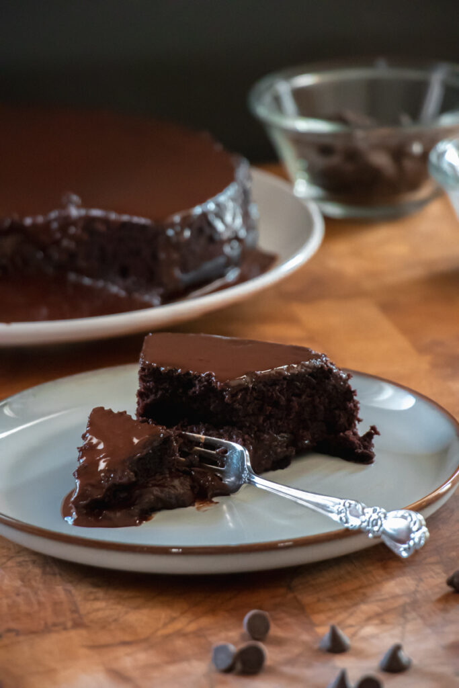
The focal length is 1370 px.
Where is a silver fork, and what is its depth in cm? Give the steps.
Location: (339, 510)
Edges: (182, 434), (424, 541)
Span in pixels = sqrt((424 - 182)^2 + (541 - 434)^2) = 265 px
Actual span: about 9.8 cm
Depth = focal length * actual span / span in pixels = 1370 * 9.8 / 265 = 50.7 cm
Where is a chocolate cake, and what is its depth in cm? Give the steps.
Location: (211, 406)
Edges: (76, 473), (346, 373)
Span in pixels = sqrt((346 - 76)^2 + (473 - 373)^2) = 288 px
Actual span: about 12.0 cm
Depth = focal length * actual span / span in pixels = 1370 * 12.0 / 288 = 57.1 cm
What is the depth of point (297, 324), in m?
0.75
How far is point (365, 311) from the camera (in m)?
0.77
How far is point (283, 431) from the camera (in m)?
0.58
